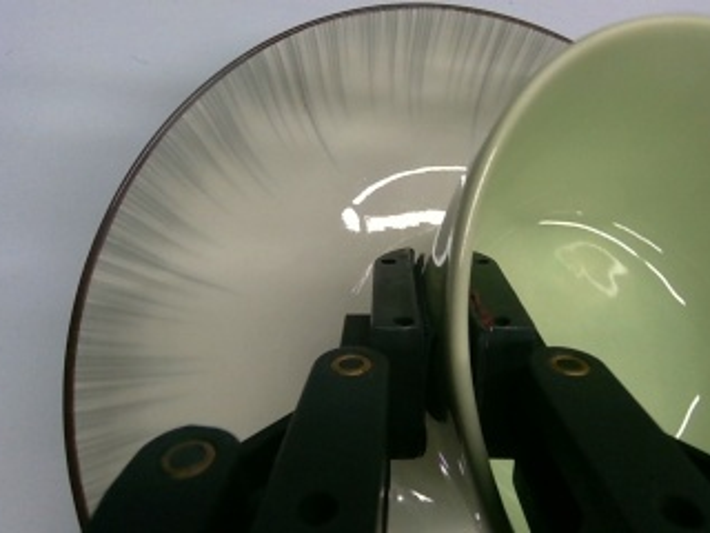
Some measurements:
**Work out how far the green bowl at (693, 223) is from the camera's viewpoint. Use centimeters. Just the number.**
13.1

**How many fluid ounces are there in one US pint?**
There are 16 US fluid ounces in one US pint.

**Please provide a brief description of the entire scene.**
A dark two-fingered gripper is closed around the rim of a glossy light green bowl on the right. Behind it is a round, pale plate with grey streaks radiating around its border and a dark brown edge, set against a plain, pale background.

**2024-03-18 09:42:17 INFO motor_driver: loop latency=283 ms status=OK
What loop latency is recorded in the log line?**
The recorded loop latency is 283 ms.

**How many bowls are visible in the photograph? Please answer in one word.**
One

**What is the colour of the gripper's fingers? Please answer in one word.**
Black

